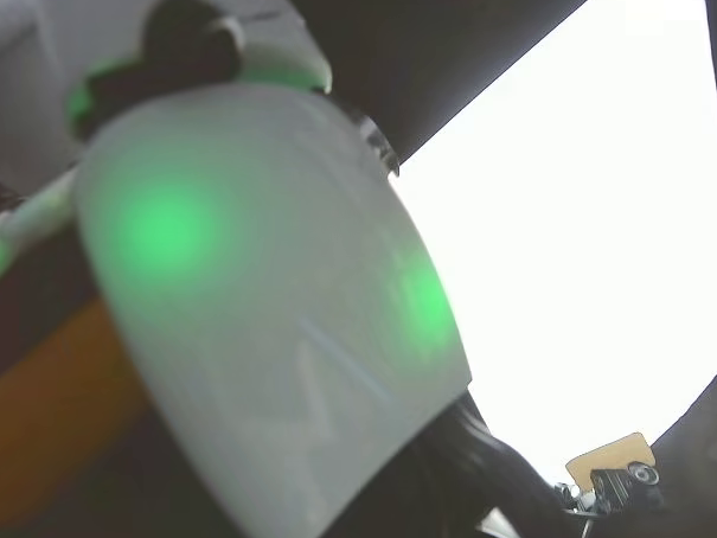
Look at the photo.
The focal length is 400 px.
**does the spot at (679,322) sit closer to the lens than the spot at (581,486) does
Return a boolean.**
False

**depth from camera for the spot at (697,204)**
~43.8 cm.

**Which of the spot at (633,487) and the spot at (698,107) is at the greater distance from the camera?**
The spot at (698,107).

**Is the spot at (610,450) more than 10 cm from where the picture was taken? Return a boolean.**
True

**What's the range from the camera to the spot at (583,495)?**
~29.9 cm.

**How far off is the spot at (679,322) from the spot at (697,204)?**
~15.4 cm.

